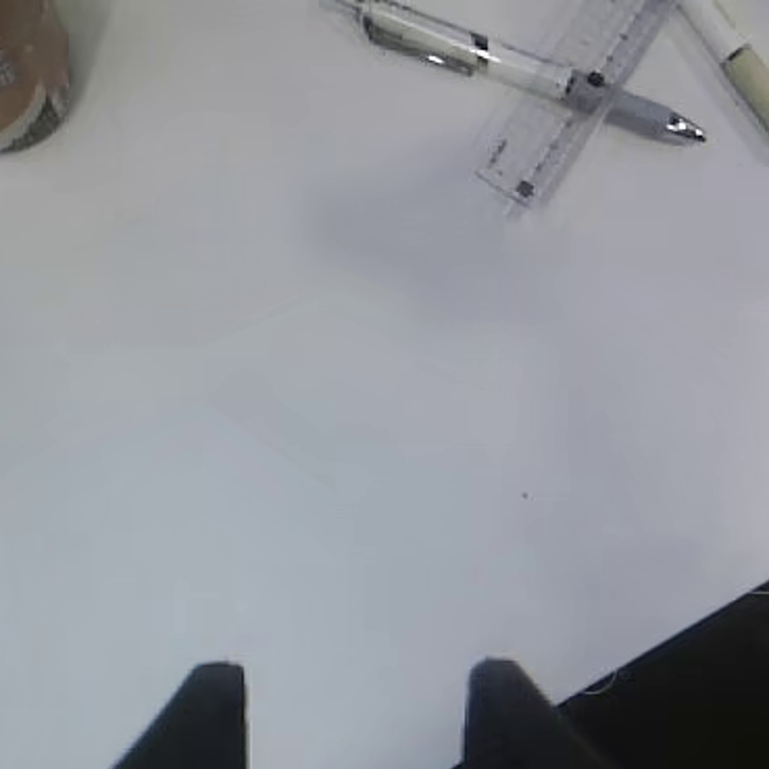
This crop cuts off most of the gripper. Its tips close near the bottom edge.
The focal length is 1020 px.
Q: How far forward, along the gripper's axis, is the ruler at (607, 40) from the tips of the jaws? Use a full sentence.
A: Projected onto the approach axis, the distance from the fingertips to the ruler at (607, 40) comes to 32.2 centimeters.
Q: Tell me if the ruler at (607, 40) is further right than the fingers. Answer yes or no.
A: yes
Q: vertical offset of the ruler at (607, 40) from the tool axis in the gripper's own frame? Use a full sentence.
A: In the tool frame, the vertical correction needed to align with the ruler at (607, 40) is 8.3 centimeters up.
